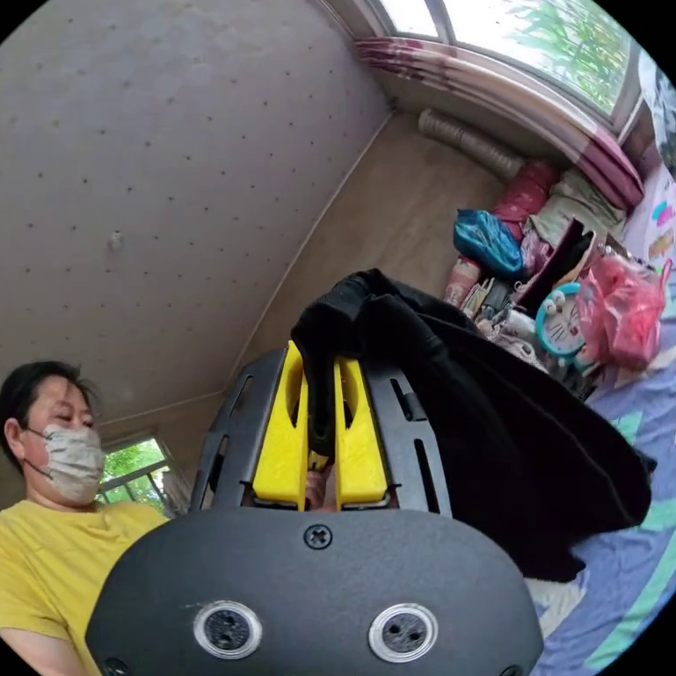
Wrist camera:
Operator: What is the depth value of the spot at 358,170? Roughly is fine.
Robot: around 213 cm
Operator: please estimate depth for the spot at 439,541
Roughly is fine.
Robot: around 4 cm
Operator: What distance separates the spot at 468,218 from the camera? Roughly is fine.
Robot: around 132 cm
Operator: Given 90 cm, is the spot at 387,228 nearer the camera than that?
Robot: no
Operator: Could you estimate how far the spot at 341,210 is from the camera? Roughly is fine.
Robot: around 226 cm
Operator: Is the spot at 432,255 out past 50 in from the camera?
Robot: yes
